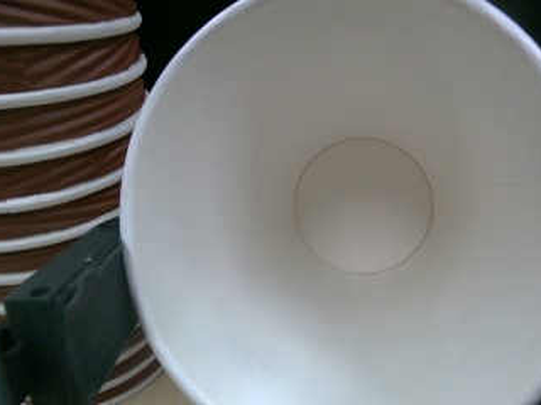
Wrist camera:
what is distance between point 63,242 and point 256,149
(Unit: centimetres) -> 7.6
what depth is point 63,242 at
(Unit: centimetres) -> 12.4
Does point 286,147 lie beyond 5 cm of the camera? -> Yes.
